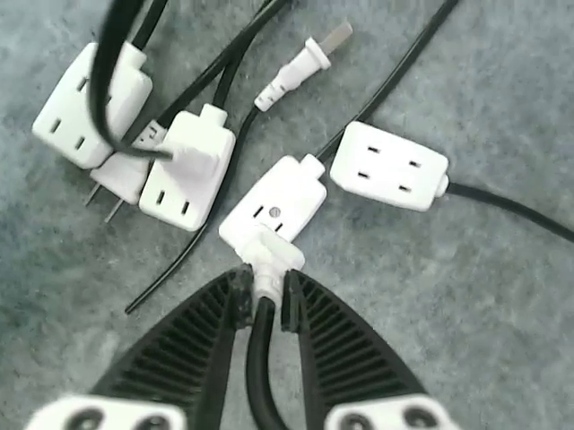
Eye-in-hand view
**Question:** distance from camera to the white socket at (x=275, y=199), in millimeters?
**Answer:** 187

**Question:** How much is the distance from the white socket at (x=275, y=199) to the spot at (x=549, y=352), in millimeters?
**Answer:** 180

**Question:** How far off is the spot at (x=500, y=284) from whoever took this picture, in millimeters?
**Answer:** 221

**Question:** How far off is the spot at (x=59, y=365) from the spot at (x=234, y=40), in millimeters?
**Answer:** 189

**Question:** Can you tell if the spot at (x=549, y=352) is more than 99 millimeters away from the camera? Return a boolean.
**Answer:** True

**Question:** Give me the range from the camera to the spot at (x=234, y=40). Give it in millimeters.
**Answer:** 186

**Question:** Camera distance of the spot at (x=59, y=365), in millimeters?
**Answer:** 215

